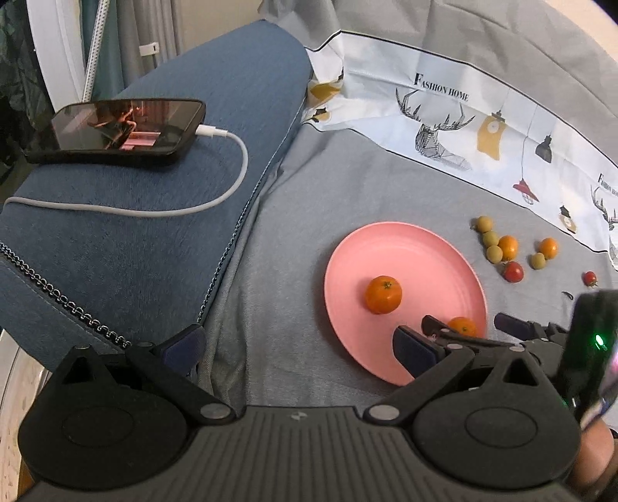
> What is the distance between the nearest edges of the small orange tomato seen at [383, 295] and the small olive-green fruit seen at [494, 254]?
Around 19.4cm.
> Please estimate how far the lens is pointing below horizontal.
Around 55°.
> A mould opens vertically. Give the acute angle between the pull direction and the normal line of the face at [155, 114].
Around 5°.
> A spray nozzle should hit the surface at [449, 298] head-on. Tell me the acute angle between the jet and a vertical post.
Around 10°.
